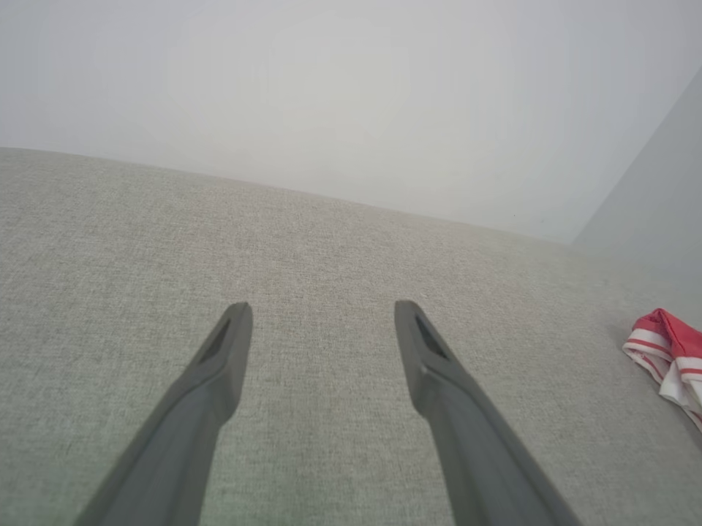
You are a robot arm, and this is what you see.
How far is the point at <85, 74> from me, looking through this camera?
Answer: 17.1 inches
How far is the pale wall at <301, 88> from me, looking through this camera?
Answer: 19.4 inches
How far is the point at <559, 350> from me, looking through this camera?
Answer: 10.4 inches
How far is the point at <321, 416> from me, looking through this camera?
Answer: 6.9 inches
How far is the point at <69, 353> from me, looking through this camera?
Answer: 6.5 inches
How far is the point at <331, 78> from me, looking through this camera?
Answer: 19.4 inches
